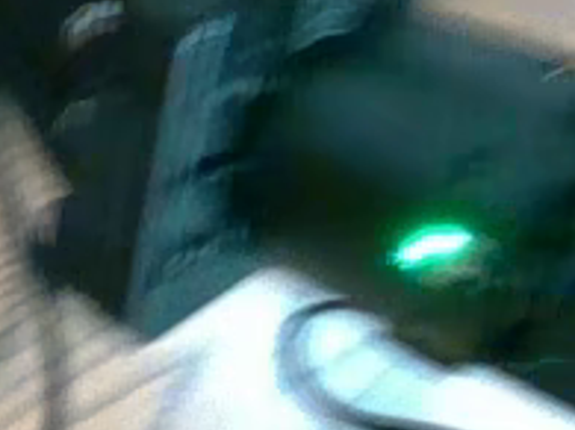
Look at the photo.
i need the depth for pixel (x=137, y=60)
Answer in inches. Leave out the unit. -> 5.9
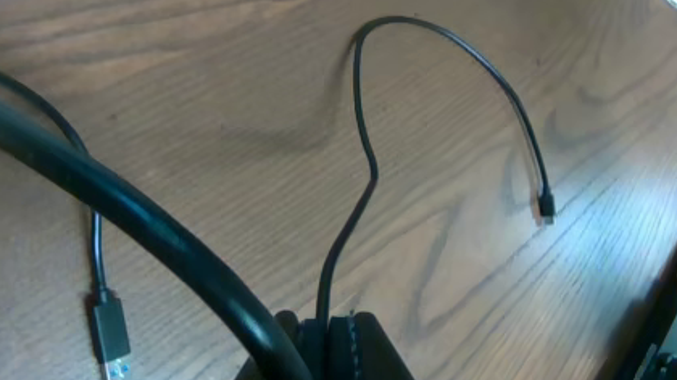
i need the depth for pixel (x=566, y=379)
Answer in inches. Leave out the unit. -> 16.5
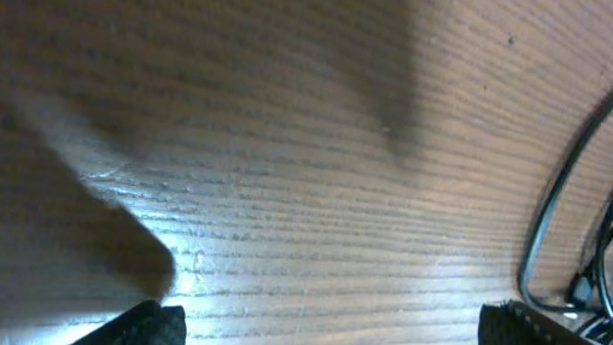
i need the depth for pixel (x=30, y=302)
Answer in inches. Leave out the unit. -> 3.4
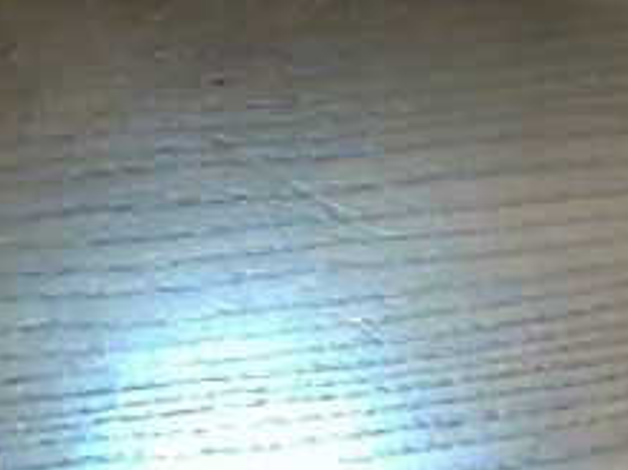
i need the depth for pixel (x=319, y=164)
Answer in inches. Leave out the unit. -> 6.1
